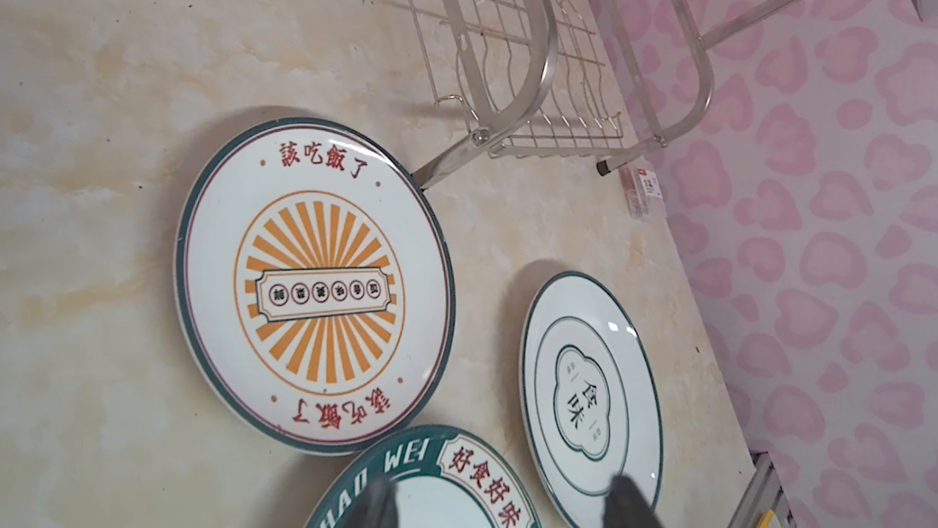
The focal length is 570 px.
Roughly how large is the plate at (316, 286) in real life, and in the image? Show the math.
Actual span ≈ 17.4 cm
Edge pixels: (258, 126), (370, 442)
Apparent span = sqrt((370 - 258)^2 + (442 - 126)^2) = 335 px
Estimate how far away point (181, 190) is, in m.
0.29
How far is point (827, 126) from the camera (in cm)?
71.1
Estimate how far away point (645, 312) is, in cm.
63.4
